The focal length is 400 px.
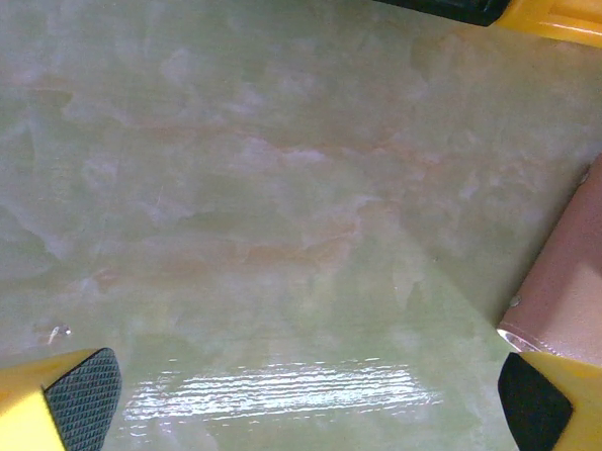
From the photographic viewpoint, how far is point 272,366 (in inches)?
6.81

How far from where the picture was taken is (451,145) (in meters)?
0.189

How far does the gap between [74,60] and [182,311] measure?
108 mm

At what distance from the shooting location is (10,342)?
0.496ft

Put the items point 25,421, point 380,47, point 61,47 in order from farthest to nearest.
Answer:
point 380,47, point 61,47, point 25,421

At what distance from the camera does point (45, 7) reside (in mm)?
150

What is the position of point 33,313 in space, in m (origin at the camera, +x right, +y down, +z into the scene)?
(-0.102, 0.034, 0.153)

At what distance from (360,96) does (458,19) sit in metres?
0.049

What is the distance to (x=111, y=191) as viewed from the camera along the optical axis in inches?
6.19

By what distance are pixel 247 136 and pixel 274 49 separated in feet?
0.130

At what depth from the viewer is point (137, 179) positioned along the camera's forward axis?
0.159 meters

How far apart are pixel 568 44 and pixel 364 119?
12.1 centimetres

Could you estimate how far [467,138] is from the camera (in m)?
0.190

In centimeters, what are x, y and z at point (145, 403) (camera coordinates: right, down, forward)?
(-6.4, 7.3, 16.2)

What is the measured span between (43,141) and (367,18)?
0.145 metres

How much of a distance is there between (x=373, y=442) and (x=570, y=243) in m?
0.136

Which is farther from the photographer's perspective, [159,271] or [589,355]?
[589,355]

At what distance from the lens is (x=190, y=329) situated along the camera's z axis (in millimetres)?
165

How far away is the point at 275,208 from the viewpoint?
6.75 inches

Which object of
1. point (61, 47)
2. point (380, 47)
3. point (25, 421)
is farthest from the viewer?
point (380, 47)

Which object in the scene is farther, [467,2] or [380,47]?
[380,47]

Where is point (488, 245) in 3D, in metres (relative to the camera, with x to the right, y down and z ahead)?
(0.092, 0.010, 0.195)

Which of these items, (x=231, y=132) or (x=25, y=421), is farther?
(x=231, y=132)
